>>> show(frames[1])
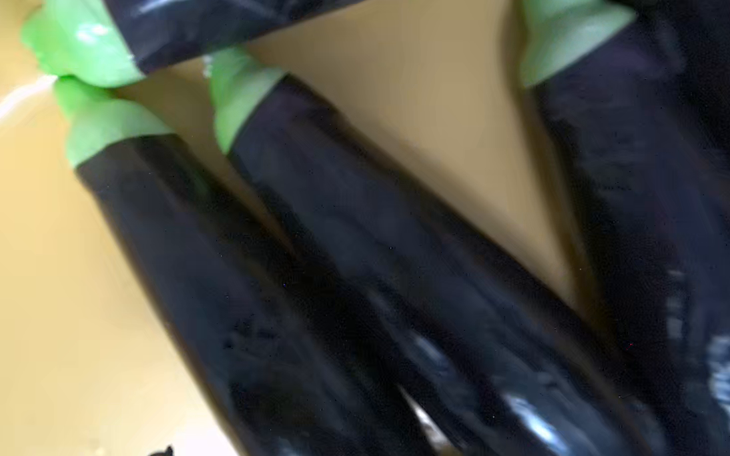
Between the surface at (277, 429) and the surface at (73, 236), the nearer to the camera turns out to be the surface at (277, 429).
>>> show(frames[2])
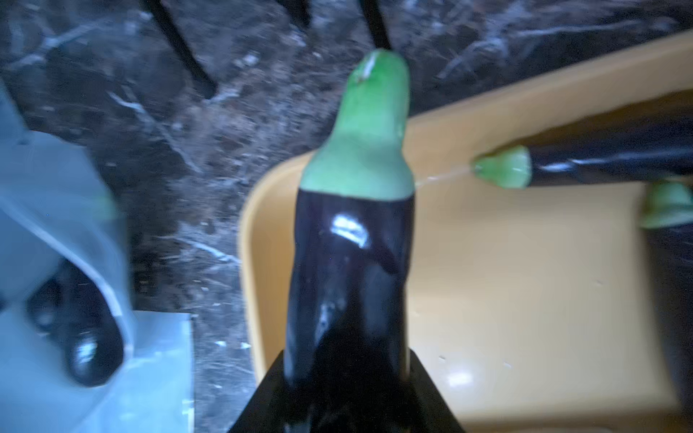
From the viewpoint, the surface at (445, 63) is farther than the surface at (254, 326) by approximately 5 centimetres.
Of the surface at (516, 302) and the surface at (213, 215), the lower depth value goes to the surface at (516, 302).
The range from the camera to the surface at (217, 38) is 27 centimetres.
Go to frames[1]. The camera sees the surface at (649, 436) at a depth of 11 centimetres.
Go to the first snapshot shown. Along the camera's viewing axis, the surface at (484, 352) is 11 centimetres out.
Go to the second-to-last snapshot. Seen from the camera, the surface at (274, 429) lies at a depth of 10 centimetres.
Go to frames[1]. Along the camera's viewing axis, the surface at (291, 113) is 11 centimetres out.
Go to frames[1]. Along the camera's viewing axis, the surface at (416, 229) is 11 centimetres out.
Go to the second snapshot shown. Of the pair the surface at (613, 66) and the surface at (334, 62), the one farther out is the surface at (334, 62).
